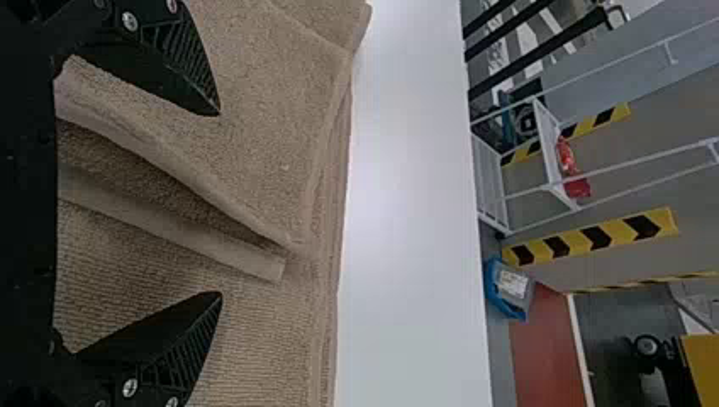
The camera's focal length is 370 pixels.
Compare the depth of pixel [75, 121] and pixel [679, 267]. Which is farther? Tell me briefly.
Of pixel [75, 121] and pixel [679, 267], the one with the larger depth is pixel [679, 267].
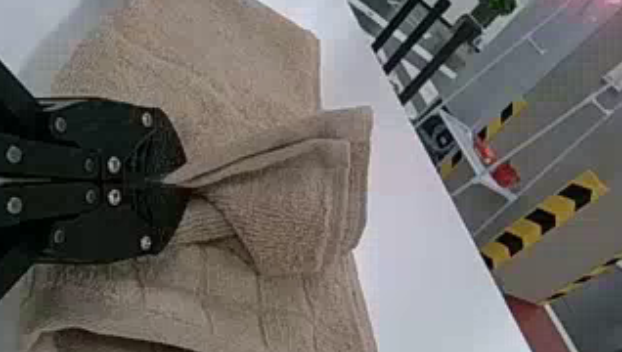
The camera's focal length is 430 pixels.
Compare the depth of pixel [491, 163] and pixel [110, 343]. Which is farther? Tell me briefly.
Of pixel [491, 163] and pixel [110, 343], the one with the larger depth is pixel [491, 163].
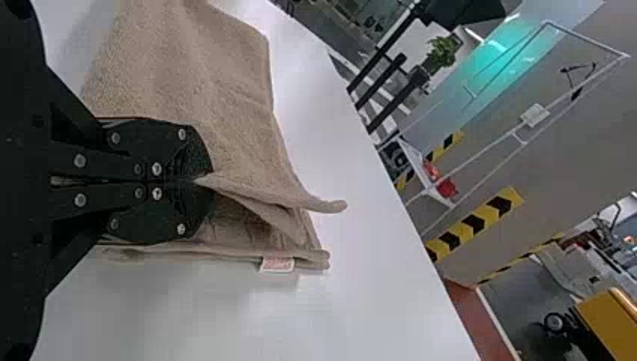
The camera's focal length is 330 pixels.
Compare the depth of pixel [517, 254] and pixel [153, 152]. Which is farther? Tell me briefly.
Of pixel [517, 254] and pixel [153, 152], the one with the larger depth is pixel [517, 254].
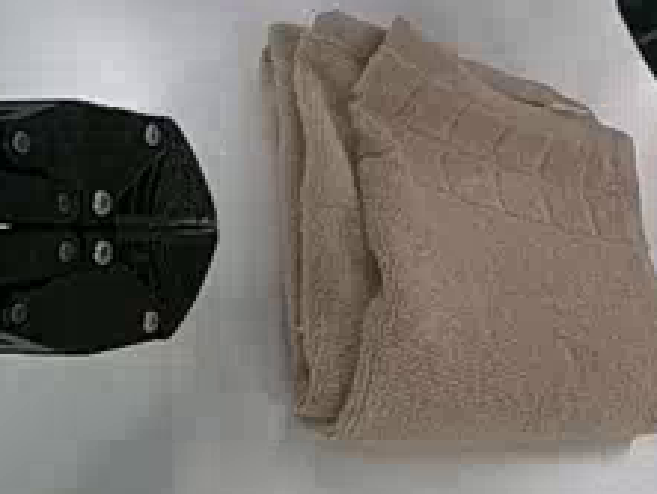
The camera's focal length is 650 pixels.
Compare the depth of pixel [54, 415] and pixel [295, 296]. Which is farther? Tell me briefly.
Of pixel [54, 415] and pixel [295, 296], the one with the larger depth is pixel [295, 296].
